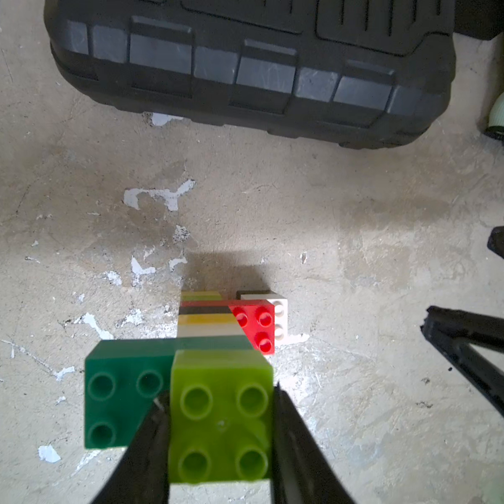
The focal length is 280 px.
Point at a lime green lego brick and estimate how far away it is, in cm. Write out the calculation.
Position in the image: (220, 442)
Endpoints: (171, 415), (271, 417)
Size in the image = sqrt((271 - 171)^2 + (417 - 415)^2) = 100 px
Physical size ≈ 2.9 cm
Distance = focal length * physical size / size in the image = 280 * 2.9 / 100 = 8.1 cm
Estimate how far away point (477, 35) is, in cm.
28.0
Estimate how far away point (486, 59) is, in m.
0.287
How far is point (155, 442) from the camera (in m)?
0.072
